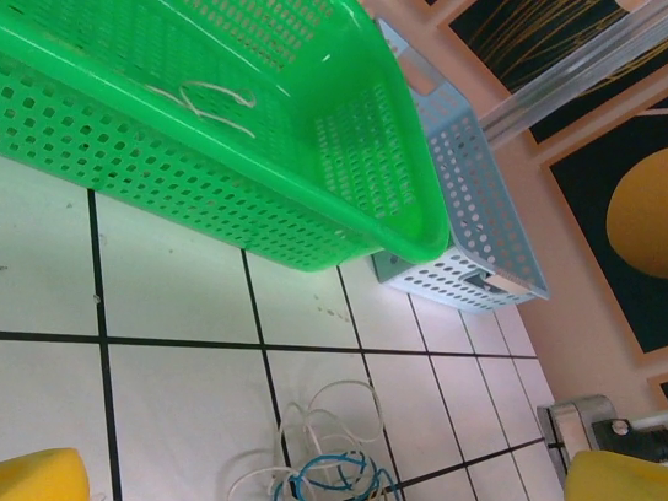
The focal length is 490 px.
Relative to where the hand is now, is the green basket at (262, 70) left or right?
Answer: left
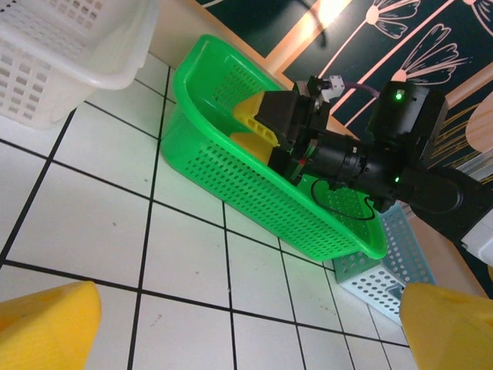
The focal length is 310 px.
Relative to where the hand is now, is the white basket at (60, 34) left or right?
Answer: left
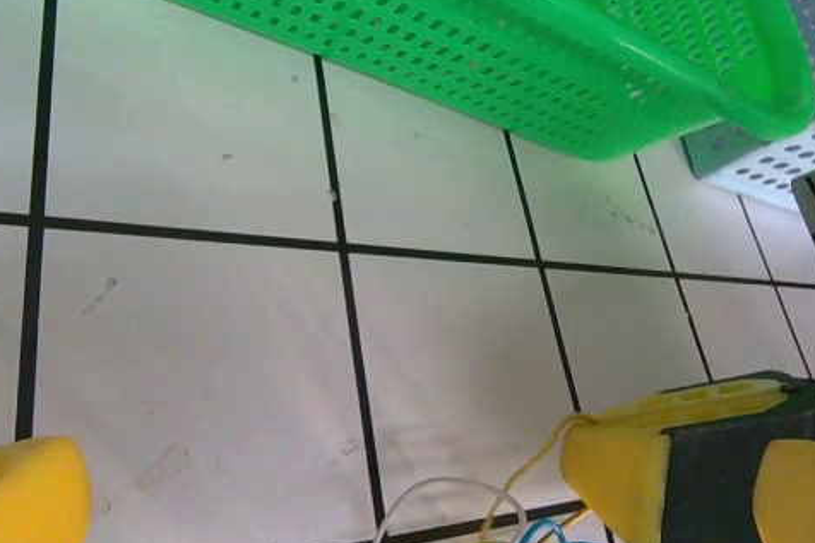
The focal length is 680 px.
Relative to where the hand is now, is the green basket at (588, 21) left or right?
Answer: right
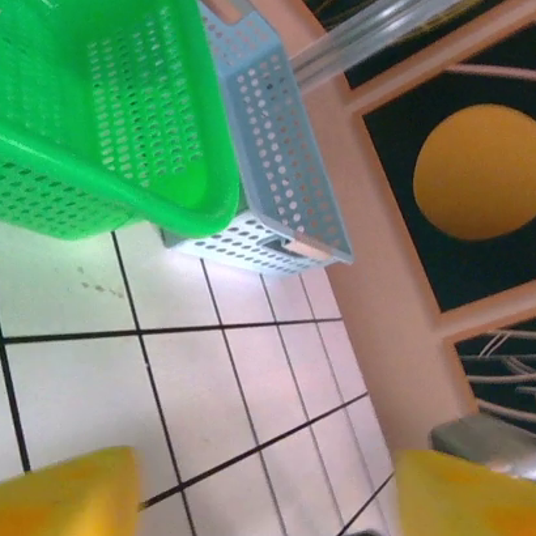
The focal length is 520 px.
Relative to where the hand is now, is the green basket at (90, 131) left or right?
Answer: left
